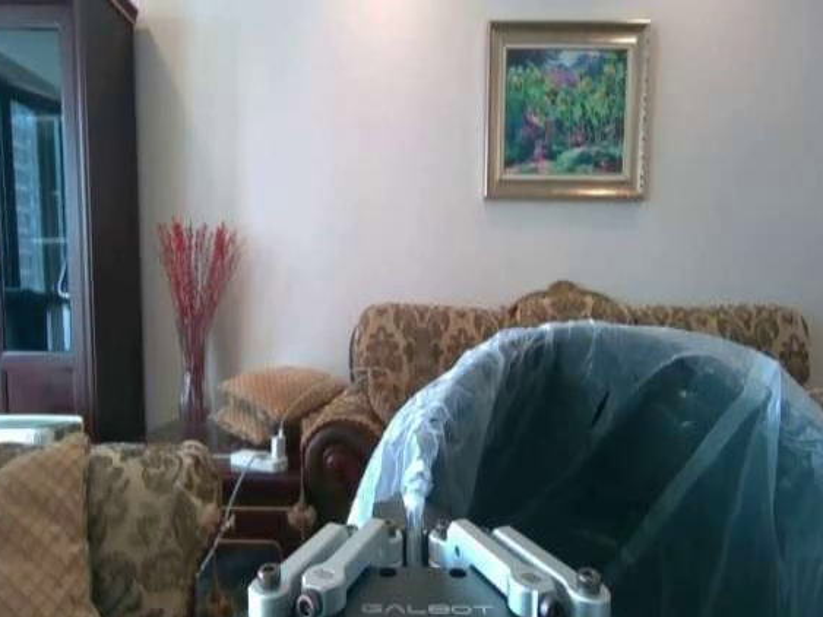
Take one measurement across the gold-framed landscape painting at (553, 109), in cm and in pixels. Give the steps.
Physical span ≈ 81.1 cm
Opposite edges: (488, 108), (647, 111)
Span in pixels = √((647 - 488)² + (111 - 108)²) = 159 px
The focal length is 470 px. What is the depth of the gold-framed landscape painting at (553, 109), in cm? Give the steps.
Distance from the camera = focal length · physical span / span in pixels = 470 · 81.1 / 159 = 239.7 cm
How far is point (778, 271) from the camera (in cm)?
243.0
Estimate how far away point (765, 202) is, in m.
2.42
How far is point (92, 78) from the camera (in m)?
2.13
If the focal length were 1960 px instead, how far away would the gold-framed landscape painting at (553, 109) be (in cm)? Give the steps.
Distance from the camera = focal length · physical span / span in pixels = 1960 · 81.1 / 159 = 999.7 cm
